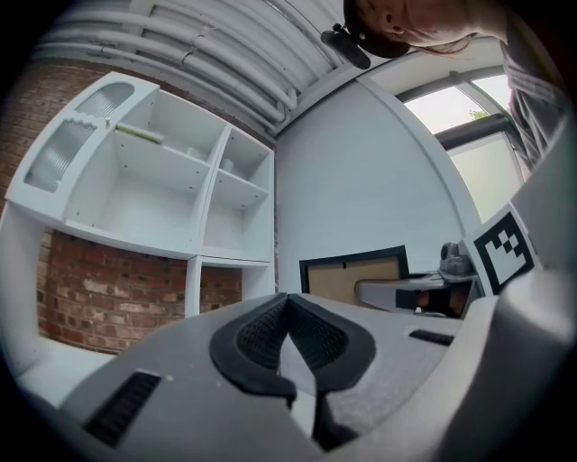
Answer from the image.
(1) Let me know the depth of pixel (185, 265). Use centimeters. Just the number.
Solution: 54.2
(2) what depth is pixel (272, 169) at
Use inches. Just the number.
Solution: 28.3
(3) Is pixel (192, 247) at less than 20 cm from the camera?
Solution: Nope
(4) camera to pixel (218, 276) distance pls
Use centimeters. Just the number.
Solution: 64.8
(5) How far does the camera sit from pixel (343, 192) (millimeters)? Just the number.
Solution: 761
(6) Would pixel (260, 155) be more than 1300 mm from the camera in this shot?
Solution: Nope
